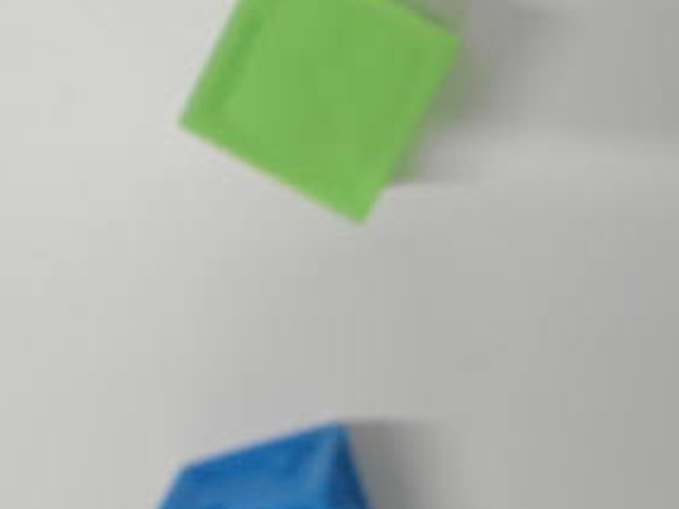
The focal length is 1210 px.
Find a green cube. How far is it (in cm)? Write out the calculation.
Position in the image: (323, 70)
Edges: (227, 24), (416, 126)
Span in the image = √((416 − 227)² + (126 − 24)²) = 215 px
Physical span ≈ 5.3 cm
Distance = focal length × physical span ÷ span in the image = 1210 × 5.3 ÷ 215 = 29.8 cm
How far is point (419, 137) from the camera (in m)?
0.362
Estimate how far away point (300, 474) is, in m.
0.356
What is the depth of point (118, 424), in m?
0.384
